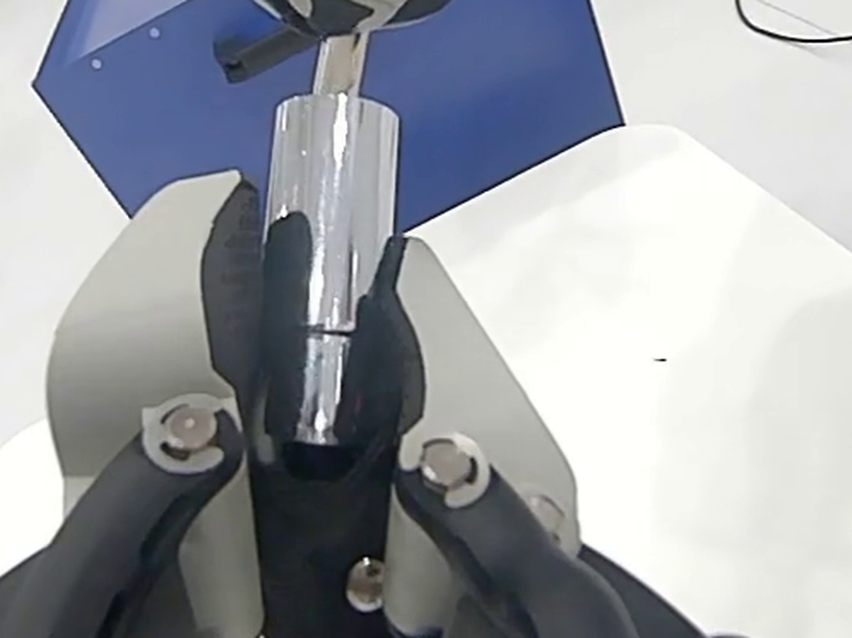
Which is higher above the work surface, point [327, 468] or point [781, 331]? Point [327, 468].
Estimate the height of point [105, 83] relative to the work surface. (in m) 0.186 m.
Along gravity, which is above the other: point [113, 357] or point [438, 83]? Point [113, 357].
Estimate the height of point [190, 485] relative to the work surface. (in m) 0.305 m.
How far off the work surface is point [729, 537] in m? 0.000 m.
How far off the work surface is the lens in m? 0.359 m.
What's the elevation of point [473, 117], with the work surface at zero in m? 0.031 m.
